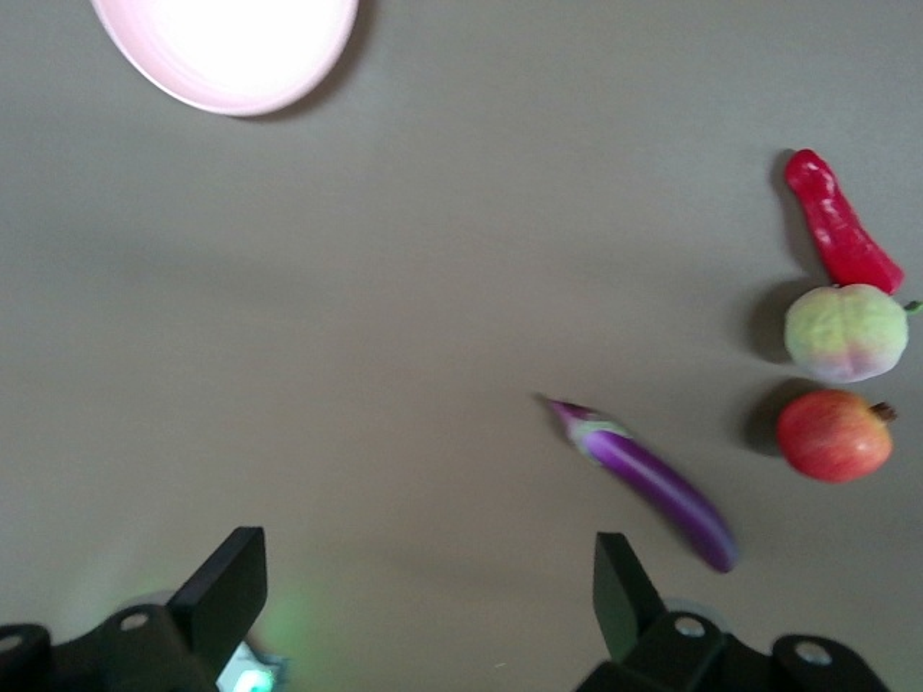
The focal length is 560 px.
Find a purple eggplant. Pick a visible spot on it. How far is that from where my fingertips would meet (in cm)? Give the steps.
Where the fingertips would meet: pixel (430, 563), depth ≈ 16.4 cm
Purple eggplant: pixel (651, 483), depth ≈ 50.0 cm
Forward = object depth − fingertip depth = 50.0 − 16.4 = 33.6 cm
Right of the fingertips ≈ 17.6 cm
Down from the fingertips ≈ 5.6 cm
Straight-line distance = √(forward² + right² + down²) = √(33.6² + 17.6² + 5.6²) = 38.3 cm
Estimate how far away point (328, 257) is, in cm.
48.0
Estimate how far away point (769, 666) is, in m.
0.099
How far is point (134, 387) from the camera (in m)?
0.531
